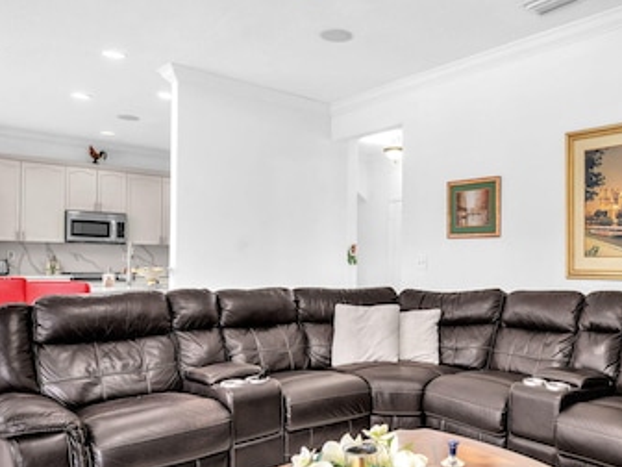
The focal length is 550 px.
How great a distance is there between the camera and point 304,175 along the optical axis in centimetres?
558

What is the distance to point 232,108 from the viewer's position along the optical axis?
204 inches

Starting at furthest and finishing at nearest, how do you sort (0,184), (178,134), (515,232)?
(0,184), (178,134), (515,232)

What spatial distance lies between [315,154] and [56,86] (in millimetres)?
2453

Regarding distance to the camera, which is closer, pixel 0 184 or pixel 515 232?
pixel 515 232

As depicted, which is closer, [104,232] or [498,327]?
[498,327]

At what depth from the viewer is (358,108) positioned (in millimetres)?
5495

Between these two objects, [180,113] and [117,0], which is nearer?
[117,0]

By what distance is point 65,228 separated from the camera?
796cm

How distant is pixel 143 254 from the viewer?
8773mm

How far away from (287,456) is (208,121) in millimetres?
3054

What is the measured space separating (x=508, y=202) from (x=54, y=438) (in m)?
3.23

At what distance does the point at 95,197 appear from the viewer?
322 inches

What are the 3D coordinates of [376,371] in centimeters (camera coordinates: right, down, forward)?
(45, 92, 358)

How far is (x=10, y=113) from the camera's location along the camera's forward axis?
696cm

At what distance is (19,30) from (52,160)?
146 inches

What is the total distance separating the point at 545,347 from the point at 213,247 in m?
2.93

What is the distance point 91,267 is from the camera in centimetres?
845

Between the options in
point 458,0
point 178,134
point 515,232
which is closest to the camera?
point 458,0

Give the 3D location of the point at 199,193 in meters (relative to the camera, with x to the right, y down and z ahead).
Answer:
(-0.91, -0.33, 4.96)

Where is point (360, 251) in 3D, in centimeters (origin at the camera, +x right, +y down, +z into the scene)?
(70, 24, 737)

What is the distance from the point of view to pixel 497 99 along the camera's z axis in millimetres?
4199

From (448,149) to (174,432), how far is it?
3.11 meters
